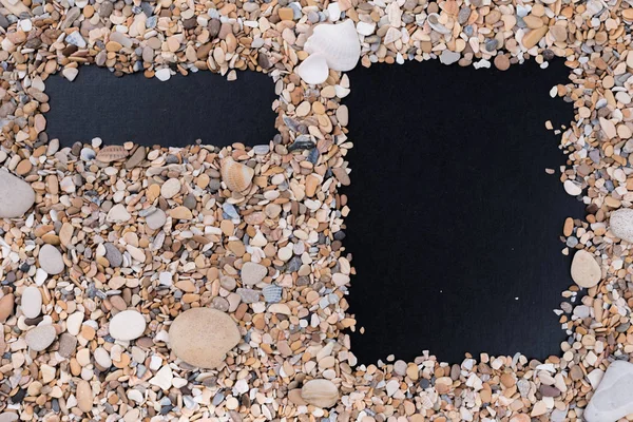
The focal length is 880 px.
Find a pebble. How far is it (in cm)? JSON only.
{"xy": [203, 337], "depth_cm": 57.8}
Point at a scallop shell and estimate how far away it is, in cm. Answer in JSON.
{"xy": [336, 44], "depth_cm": 59.1}
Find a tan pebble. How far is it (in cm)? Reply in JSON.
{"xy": [320, 392], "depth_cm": 58.7}
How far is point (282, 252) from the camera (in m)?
0.592
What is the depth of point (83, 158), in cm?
59.0
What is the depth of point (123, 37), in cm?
59.2
